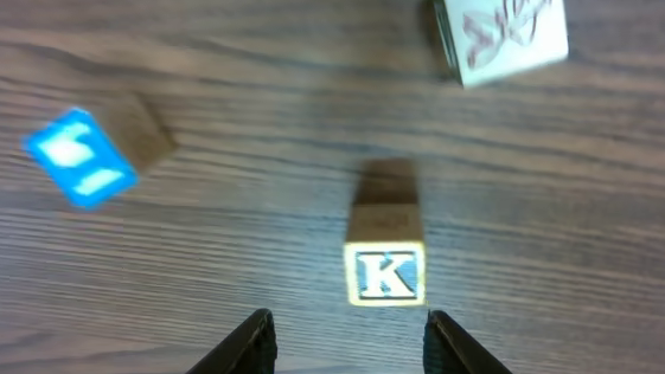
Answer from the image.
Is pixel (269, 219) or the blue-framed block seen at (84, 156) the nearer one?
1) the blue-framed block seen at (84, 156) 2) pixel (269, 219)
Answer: 1
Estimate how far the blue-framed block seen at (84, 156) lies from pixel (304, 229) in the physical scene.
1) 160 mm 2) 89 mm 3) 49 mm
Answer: 2
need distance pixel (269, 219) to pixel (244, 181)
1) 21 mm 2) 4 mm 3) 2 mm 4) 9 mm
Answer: 1
